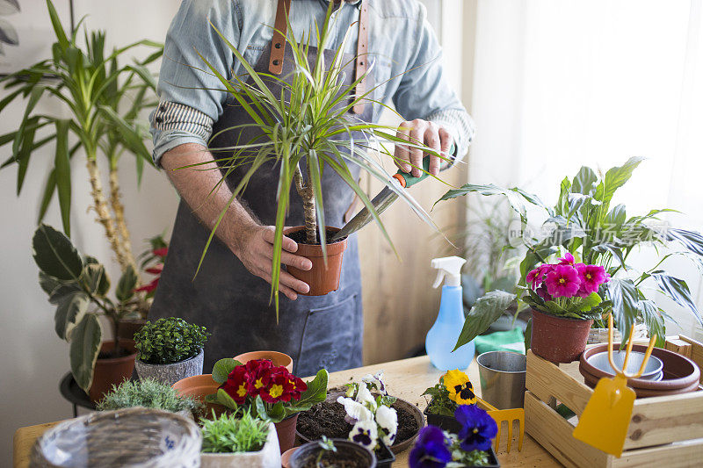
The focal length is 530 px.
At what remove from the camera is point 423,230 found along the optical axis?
2.47 m

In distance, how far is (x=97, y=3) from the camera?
2.24 m

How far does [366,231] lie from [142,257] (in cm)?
105

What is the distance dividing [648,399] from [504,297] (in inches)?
11.4

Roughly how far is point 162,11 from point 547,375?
2.23 meters

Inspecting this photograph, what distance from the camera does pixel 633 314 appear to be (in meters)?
0.84

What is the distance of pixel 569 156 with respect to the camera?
6.13ft

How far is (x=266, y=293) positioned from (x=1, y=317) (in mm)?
1529

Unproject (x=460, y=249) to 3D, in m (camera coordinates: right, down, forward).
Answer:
(0.50, 0.07, 2.41)

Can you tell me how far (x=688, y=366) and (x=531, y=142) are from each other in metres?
1.37

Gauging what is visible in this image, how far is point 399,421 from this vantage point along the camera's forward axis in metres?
0.91

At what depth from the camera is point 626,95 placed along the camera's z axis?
63.1 inches

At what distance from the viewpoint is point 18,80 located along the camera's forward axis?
2.07 m

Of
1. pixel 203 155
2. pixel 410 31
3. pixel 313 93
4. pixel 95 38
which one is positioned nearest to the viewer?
pixel 313 93

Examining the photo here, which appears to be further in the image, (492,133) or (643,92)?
(492,133)

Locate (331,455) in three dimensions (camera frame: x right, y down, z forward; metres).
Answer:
(-0.03, 0.30, 0.71)

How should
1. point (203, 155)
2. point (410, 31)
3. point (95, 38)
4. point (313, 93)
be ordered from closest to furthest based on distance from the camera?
point (313, 93)
point (203, 155)
point (410, 31)
point (95, 38)

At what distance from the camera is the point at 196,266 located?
1.42 metres

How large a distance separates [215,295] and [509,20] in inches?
64.0

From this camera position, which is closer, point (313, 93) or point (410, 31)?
point (313, 93)

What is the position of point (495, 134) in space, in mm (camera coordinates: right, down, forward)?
(619, -428, 2287)

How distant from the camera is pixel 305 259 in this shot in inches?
35.8

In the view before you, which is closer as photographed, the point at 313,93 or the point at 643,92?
the point at 313,93
